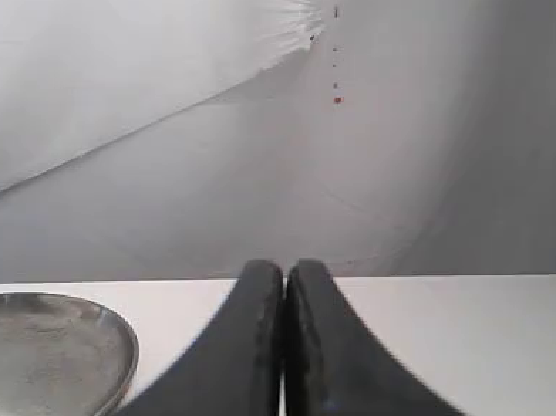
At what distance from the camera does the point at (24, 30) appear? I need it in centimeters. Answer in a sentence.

Seen from the camera, the point at (24, 30) lies at a depth of 81.2 centimeters.

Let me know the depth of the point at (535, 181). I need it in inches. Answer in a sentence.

From the viewpoint of this photo, the point at (535, 181) is 35.8 inches away.

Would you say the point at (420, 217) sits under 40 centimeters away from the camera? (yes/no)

no

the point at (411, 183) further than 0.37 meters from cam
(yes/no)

yes

